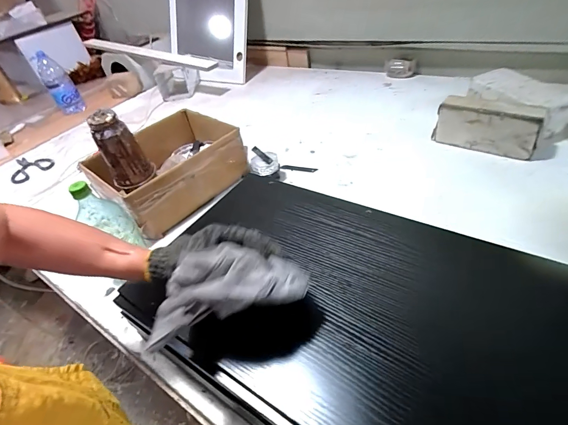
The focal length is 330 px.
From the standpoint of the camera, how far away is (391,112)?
0.99m

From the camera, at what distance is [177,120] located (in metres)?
0.93

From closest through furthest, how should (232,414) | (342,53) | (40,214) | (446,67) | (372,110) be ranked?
(40,214)
(232,414)
(372,110)
(446,67)
(342,53)

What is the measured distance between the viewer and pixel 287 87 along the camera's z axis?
1340mm

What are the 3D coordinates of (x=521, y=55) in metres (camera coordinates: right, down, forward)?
(0.773, -0.511, 1.083)

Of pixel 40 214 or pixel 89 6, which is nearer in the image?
pixel 40 214

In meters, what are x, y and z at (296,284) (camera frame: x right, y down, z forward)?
(0.013, 0.079, 0.364)

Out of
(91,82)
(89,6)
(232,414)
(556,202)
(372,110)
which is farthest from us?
(89,6)

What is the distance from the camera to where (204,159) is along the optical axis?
0.72 meters

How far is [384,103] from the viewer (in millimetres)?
1065

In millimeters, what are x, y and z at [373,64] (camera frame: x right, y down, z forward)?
(350, -581, 1300)

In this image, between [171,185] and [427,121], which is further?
[427,121]

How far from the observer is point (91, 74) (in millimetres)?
1870

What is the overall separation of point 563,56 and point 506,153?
1.907 feet

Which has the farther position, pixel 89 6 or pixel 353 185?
pixel 89 6

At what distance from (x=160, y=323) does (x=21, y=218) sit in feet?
0.67

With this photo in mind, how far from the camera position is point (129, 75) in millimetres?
1578

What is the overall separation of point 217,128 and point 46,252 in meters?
0.57

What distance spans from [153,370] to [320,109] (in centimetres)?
92.0

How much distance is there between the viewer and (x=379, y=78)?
1234 millimetres

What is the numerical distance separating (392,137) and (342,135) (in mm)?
138

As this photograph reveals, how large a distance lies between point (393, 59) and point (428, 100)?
0.29m

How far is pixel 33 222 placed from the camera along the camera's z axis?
1.266ft
